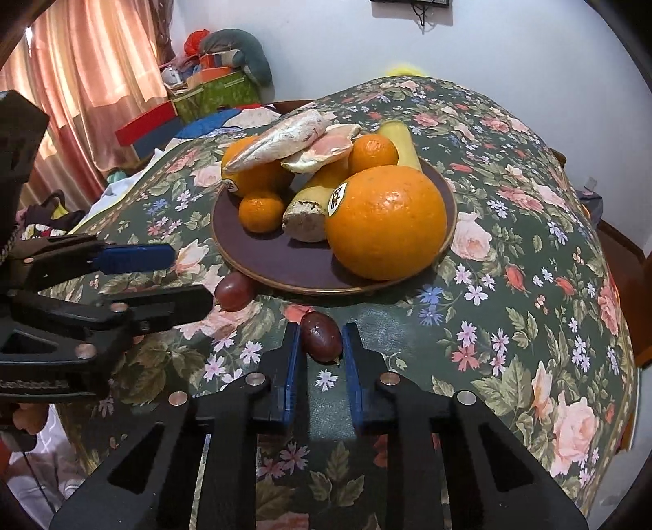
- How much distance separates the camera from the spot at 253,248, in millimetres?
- 172 mm.
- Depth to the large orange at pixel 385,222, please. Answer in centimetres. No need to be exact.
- 11 cm.
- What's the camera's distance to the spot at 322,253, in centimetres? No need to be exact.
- 17 cm.
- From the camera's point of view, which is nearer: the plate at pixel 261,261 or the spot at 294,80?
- The plate at pixel 261,261.
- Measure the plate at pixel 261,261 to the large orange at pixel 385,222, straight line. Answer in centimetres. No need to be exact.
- 9 cm.
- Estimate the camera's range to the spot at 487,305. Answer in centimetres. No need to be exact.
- 13 cm.
